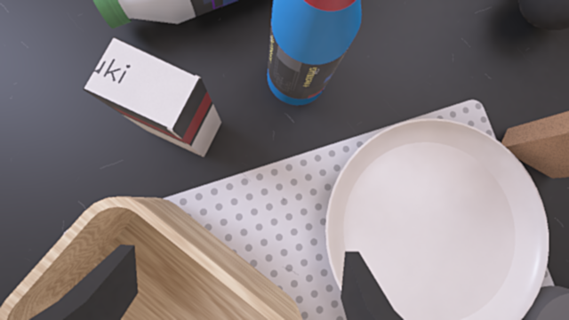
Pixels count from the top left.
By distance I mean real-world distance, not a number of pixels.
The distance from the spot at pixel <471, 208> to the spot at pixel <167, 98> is 22 cm.
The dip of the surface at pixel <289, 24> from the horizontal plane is 69°.
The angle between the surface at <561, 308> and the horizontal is 0°.
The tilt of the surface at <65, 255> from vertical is 1°.
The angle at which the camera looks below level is 81°.
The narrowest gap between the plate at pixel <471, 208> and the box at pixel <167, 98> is 9 cm.
